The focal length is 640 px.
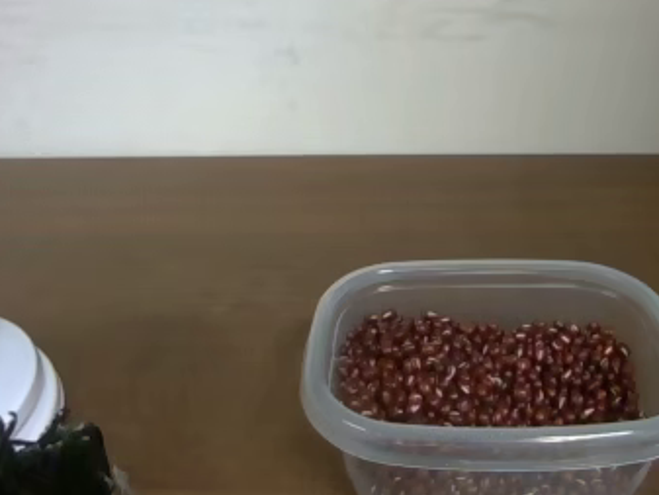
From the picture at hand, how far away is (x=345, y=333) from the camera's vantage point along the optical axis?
297 mm

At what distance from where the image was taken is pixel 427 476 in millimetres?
240

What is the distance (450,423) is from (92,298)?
277 millimetres

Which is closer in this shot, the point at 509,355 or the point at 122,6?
the point at 509,355

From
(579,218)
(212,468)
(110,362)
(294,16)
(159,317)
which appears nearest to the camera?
(212,468)

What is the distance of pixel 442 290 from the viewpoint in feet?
1.027

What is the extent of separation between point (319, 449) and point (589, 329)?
145mm

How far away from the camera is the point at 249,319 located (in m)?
0.412

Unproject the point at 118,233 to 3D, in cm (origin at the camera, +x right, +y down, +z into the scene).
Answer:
(-16.0, -1.1, 51.9)

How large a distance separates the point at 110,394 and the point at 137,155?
1.113 ft

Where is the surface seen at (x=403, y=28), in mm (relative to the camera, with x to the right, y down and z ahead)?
(67, -195, 555)

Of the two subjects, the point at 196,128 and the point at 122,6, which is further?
the point at 196,128

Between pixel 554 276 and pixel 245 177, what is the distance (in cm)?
35.4

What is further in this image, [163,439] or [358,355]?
[163,439]

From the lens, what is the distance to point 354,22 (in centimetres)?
55.8

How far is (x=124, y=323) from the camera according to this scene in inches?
16.45

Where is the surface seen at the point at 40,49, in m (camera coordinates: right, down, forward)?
(-0.257, -0.178, 0.607)

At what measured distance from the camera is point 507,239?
0.470 metres

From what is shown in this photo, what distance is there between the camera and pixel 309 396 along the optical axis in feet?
0.809

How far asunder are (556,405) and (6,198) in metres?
0.497

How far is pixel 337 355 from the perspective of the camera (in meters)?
0.285

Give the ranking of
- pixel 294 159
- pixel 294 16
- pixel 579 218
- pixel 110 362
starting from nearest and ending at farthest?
pixel 110 362, pixel 579 218, pixel 294 16, pixel 294 159

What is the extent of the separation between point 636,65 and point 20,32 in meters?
0.555
